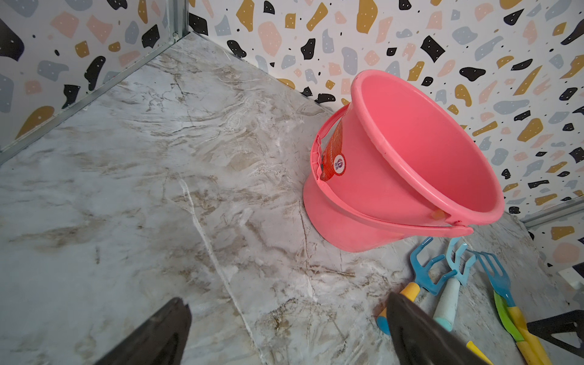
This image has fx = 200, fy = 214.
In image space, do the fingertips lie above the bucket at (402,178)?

no

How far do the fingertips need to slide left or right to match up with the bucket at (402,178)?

99 millimetres right

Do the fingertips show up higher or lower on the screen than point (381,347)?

higher

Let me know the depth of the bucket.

178 millimetres

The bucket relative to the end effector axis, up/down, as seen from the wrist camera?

16 millimetres up

